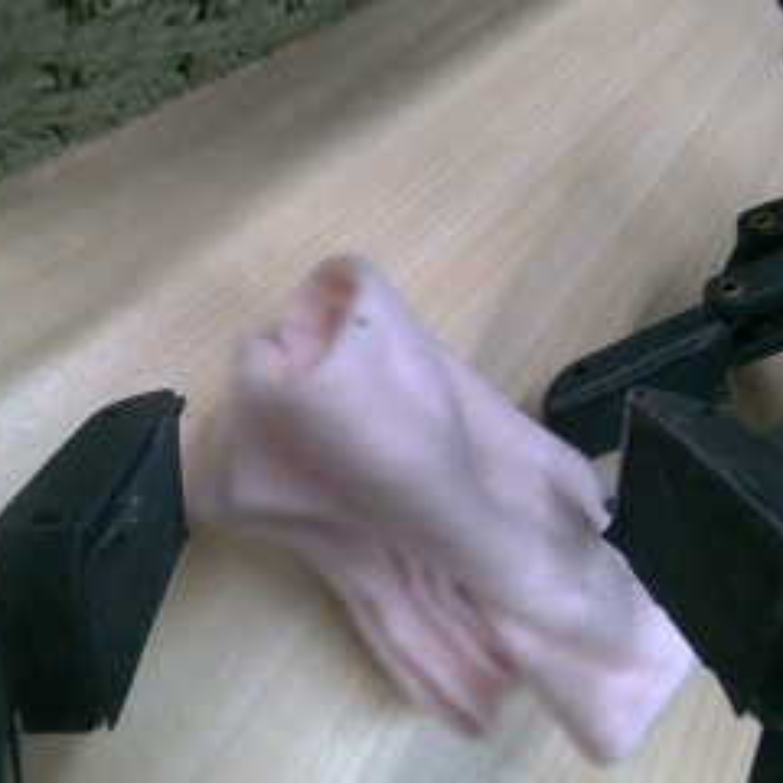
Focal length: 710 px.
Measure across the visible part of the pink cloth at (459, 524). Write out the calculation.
Physical size: about 4.6 cm
Opposite edges: (362, 631), (544, 431)
Size in the image = sqrt((544 - 362)^2 + (631 - 431)^2) = 270 px
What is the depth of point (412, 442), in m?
0.109
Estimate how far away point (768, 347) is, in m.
0.151
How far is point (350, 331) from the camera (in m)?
0.094
